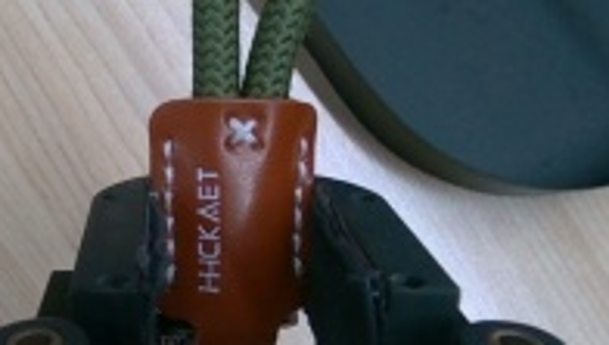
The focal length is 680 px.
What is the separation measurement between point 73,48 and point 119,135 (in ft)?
0.122

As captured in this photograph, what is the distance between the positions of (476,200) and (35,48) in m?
0.169

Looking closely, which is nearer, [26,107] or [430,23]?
[26,107]

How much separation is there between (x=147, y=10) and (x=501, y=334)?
0.666 ft

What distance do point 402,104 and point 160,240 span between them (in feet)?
0.571

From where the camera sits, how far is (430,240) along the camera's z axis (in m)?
0.252

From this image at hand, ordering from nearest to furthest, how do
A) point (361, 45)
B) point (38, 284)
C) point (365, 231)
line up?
point (365, 231), point (38, 284), point (361, 45)

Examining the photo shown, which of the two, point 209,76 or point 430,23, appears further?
point 430,23

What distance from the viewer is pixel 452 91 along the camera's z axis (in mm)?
258

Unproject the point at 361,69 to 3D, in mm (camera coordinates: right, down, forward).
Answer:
(17, -33, 229)

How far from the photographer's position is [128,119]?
0.240 metres

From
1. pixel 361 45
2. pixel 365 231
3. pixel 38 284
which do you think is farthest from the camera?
pixel 361 45

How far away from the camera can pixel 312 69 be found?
253mm

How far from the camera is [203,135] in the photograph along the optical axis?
0.308 feet

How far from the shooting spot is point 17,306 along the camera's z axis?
0.225 meters

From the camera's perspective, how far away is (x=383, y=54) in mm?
256

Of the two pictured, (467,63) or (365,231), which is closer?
(365,231)

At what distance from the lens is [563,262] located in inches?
10.17

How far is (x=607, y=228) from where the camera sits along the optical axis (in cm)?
26.2

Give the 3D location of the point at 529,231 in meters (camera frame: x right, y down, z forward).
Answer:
(0.078, 0.021, 0.258)

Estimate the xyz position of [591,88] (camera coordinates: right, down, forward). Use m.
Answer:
(0.101, -0.030, 0.267)

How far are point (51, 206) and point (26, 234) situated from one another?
13mm
